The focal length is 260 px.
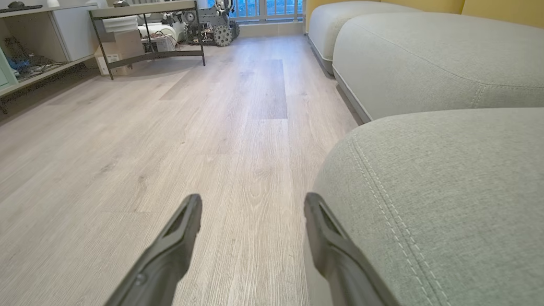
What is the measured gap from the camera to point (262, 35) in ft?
10.72

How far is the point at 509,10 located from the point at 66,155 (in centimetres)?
183.9

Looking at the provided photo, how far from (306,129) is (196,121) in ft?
1.65

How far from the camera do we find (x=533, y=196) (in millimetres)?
189

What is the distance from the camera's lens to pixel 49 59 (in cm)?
165.7

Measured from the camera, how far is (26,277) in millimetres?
520

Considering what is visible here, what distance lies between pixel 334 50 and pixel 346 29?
0.620ft

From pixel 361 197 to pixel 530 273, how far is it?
120 mm

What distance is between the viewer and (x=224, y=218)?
0.67m

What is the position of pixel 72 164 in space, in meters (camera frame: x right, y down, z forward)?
(-0.744, 0.042, 0.910)

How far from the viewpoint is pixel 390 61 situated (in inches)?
30.33

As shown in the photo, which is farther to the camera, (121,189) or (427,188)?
(121,189)

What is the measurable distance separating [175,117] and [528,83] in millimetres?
1191

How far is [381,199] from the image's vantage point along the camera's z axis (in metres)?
0.23

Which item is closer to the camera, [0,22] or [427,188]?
[427,188]

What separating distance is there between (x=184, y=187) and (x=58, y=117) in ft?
3.53

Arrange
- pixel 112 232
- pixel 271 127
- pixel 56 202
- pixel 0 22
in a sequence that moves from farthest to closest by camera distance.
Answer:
pixel 0 22
pixel 271 127
pixel 56 202
pixel 112 232

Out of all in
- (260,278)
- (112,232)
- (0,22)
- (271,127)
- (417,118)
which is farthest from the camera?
(0,22)

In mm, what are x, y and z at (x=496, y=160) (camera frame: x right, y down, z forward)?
(189, 7, 231)

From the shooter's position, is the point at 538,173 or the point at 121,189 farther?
the point at 121,189

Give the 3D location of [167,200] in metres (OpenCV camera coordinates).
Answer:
(-0.303, 0.139, 0.734)

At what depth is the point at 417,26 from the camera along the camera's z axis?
89.9 centimetres

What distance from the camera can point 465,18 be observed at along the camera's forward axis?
102.3 cm
